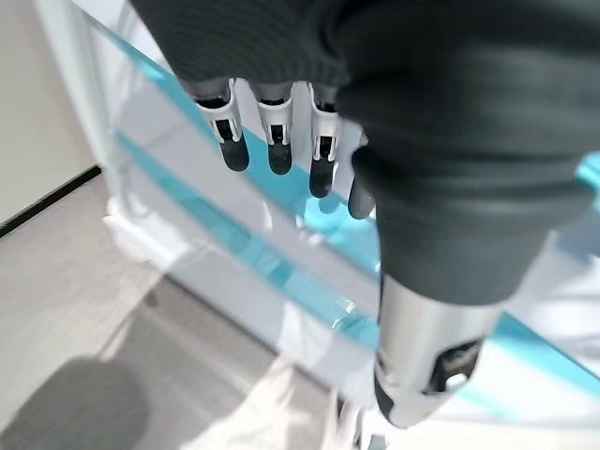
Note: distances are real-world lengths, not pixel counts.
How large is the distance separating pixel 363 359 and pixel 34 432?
0.571m

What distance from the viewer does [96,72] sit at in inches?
10.62

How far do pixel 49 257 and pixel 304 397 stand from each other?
2.065 feet

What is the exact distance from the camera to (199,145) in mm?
253

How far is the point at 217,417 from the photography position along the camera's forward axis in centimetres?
59.9

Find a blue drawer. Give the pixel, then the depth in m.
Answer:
(234,245), 0.347 m

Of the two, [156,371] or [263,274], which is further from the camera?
[156,371]

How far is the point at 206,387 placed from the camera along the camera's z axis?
61.3 centimetres

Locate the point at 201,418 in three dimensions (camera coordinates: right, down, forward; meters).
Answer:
(-0.194, 0.348, 0.589)

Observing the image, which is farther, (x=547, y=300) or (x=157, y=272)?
(x=157, y=272)

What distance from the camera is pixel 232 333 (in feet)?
2.200

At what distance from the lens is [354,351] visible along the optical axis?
1.264 feet

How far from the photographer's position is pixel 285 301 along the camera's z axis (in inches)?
15.04

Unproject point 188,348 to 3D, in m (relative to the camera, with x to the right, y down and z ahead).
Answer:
(-0.234, 0.219, 0.628)

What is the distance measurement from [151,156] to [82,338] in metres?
0.463

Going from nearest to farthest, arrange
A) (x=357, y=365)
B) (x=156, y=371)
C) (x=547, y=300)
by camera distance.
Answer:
(x=547, y=300), (x=357, y=365), (x=156, y=371)

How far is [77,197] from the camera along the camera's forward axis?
65.8 cm

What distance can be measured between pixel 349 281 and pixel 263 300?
0.177m
